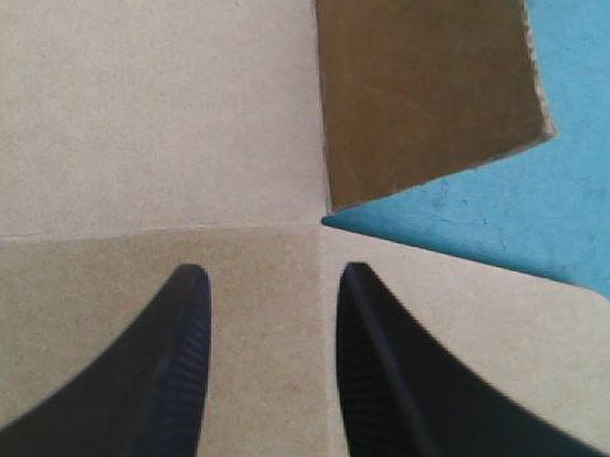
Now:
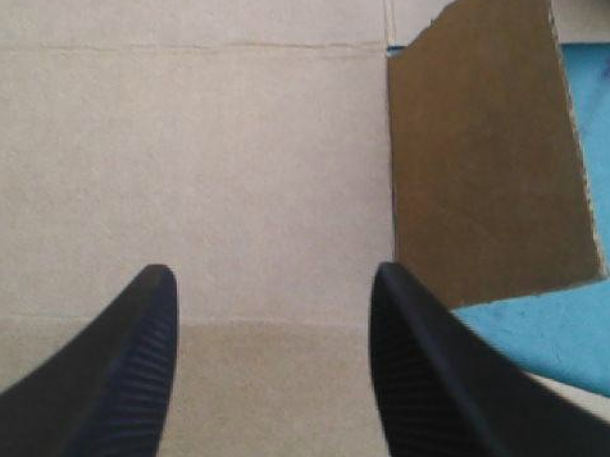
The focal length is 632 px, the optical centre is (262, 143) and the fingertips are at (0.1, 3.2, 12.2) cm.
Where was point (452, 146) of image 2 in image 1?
[381, 16]
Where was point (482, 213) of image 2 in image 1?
[414, 86]
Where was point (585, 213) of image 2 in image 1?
[526, 64]
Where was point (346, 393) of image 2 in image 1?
[277, 296]
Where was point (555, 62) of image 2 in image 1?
out of view
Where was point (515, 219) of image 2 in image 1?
[450, 86]
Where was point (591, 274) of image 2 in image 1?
[534, 135]
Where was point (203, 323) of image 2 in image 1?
[113, 235]
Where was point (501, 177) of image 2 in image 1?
[434, 41]
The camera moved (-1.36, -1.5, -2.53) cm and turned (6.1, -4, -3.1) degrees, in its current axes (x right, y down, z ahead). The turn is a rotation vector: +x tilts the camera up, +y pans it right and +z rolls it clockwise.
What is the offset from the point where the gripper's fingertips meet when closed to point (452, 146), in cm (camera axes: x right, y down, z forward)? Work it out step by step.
Same point in image 1: (381, 16)
Lens distortion: small
With the camera's turn undone = (381, 16) rotated by (-6.1, 4, 3.1) degrees = (430, 91)
Shift in y = 91 − 146 = -55 px
Pixels from centre = 91 − 143 = -52 px
Depth = (focal length × move down − pixels from centre × move ahead) / shift = (632 × (-1.5) − (-52) × (-2.53)) / (-55) = (-948 − 131.56) / (-55) = -1079.56 / (-55) = 19.6 cm
Right of the camera = (x − centre x) × depth / focal length = (452 − 262) × 19.6 / 632 = 5.9 cm
Down from the camera = (y − centre y) × depth / focal length = (146 − 143) × 19.6 / 632 = 0.1 cm
From the fingertips = (right, down, depth) − fingertips = (5.9, 0.1, 19.6) − (0.1, 3.2, 12.2) = (5.8, -3.1, 7.4) cm
Would closing now pinch that exact spot? no
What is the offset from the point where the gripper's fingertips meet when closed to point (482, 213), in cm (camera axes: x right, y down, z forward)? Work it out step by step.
Same point in image 1: (414, 86)
Lens distortion: small
With the camera's turn undone = (414, 86) rotated by (-6.1, 4, 3.1) degrees = (462, 163)
Shift in y = 163 − 213 = -50 px
Pixels from centre = 163 − 143 = 20 px
Depth = (focal length × move down − pixels from centre × move ahead) / shift = (632 × (-1.5) − 20 × (-2.53)) / (-50) = (-948 − (-50.6)) / (-50) = -897.4 / (-50) = 17.9 cm
Right of the camera = (x − centre x) × depth / focal length = (482 − 262) × 17.9 / 632 = 6.2 cm
Down from the camera = (y − centre y) × depth / focal length = (213 − 143) × 17.9 / 632 = 2.0 cm
From the fingertips = (right, down, depth) − fingertips = (6.2, 2.0, 17.9) − (0.1, 3.2, 12.2) = (6.1, -1.2, 5.7) cm
Would closing now pinch that exact spot? no
